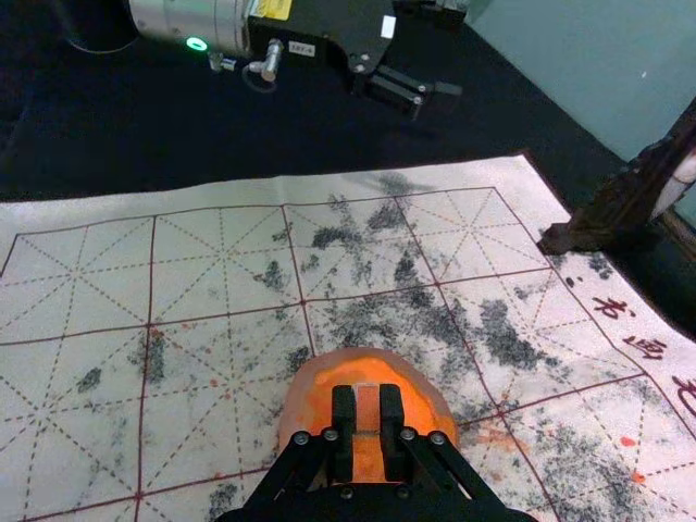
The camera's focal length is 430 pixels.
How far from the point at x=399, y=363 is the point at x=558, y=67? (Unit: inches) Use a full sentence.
A straight line from the point at x=558, y=67 to the point at x=399, y=363 would be 17.9 in long.
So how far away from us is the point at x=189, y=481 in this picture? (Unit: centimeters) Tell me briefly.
The depth of the point at x=189, y=481 is 21.1 cm.
